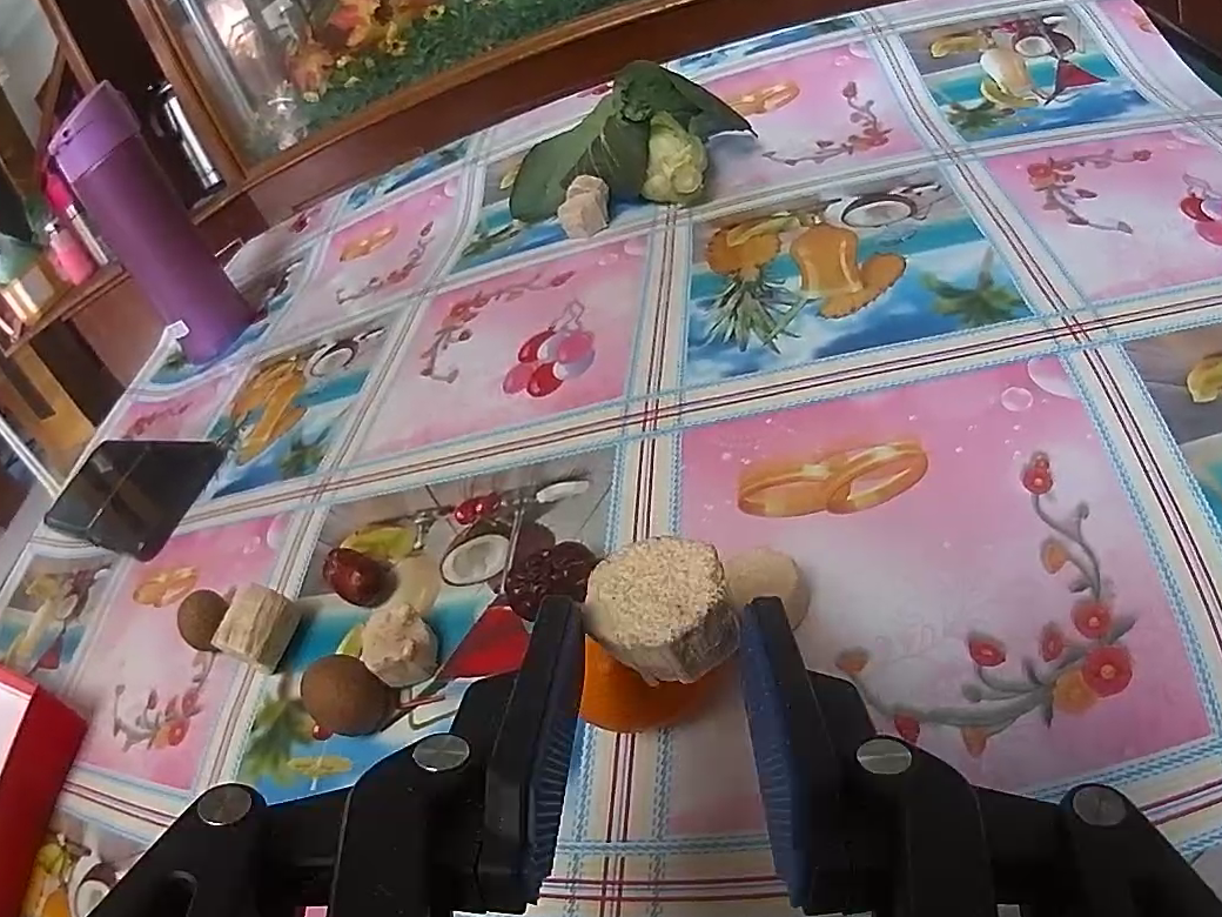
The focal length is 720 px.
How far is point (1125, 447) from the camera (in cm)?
17.1
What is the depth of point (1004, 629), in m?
0.150
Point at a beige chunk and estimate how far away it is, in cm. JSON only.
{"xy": [662, 614], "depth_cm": 11.8}
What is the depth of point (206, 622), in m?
0.226
